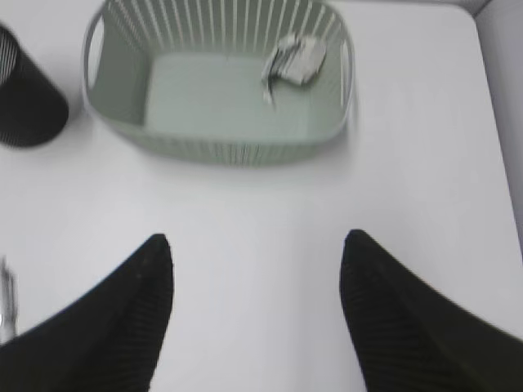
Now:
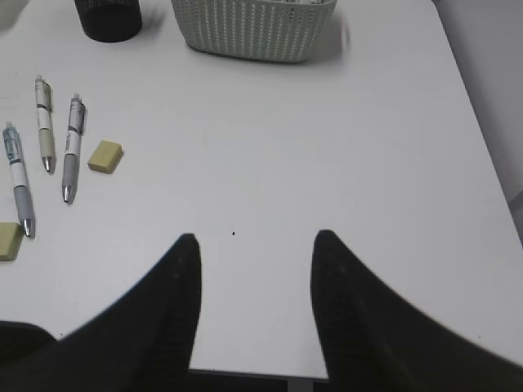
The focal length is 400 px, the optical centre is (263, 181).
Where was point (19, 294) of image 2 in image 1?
out of view
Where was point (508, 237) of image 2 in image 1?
out of view
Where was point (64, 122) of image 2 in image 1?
out of view
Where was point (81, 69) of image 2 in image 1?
out of view
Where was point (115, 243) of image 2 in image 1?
out of view
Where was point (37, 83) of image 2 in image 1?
out of view
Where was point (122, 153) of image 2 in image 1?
hidden
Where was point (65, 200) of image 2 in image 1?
out of view
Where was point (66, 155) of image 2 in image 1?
hidden
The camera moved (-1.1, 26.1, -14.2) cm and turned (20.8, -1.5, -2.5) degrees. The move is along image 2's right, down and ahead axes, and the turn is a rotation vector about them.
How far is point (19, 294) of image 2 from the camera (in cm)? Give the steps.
Same point in image 1: out of view, so can't triangulate
Estimated depth ≈ 32.0 cm
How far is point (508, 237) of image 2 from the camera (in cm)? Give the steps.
Same point in image 1: out of view, so can't triangulate
Estimated depth ≈ 37.9 cm
